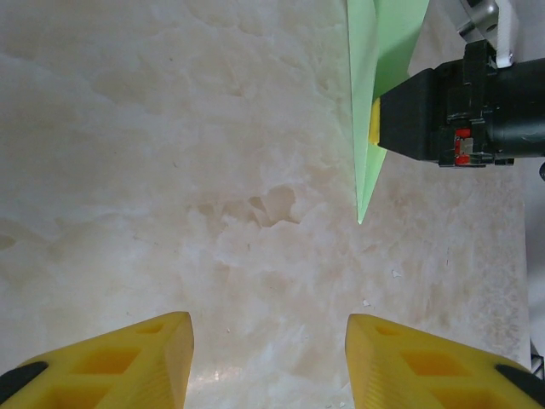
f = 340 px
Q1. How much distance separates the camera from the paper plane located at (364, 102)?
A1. Its depth is about 264 mm.

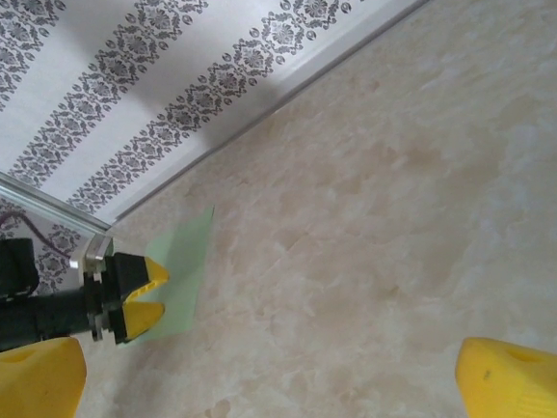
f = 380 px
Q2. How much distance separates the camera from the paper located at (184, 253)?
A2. Its depth is about 588 mm.

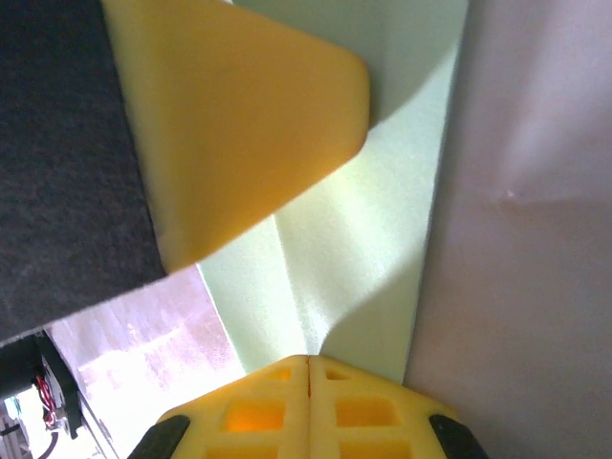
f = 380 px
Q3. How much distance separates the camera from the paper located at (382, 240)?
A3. Its depth is about 72 mm.

